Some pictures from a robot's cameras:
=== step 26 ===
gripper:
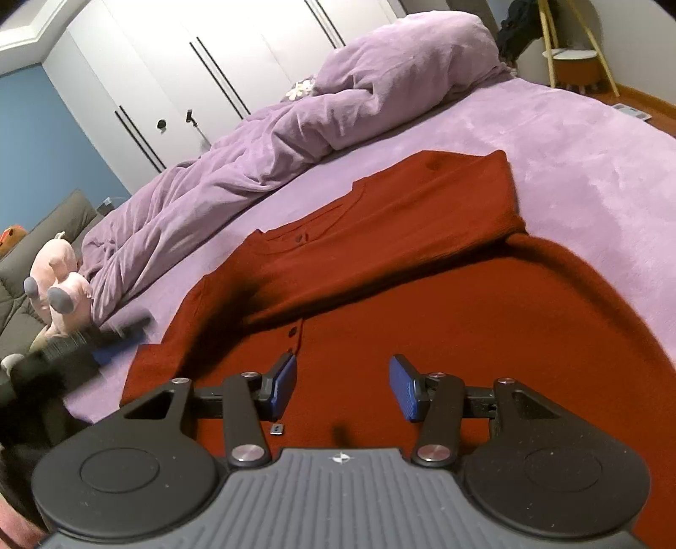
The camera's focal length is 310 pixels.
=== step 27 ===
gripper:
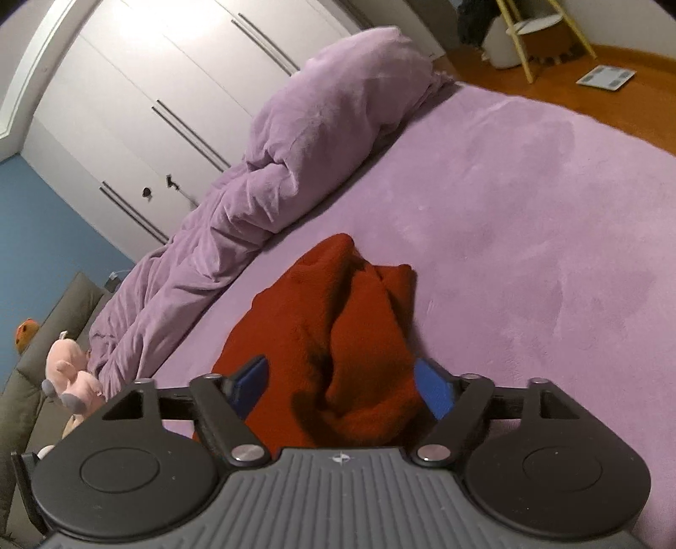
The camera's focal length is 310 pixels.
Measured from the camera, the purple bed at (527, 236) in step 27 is 0.19 m away.
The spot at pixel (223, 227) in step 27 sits 0.59 m from the camera.
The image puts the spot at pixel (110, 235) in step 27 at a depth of 2.10 m.
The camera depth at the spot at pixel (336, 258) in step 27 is 0.24 m.
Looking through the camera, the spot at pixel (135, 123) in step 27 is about 1.63 m away.
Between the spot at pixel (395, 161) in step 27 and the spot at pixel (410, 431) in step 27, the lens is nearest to the spot at pixel (410, 431) in step 27.
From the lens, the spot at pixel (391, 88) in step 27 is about 0.42 m away.
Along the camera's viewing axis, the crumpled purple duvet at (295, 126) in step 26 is 0.58 m out.
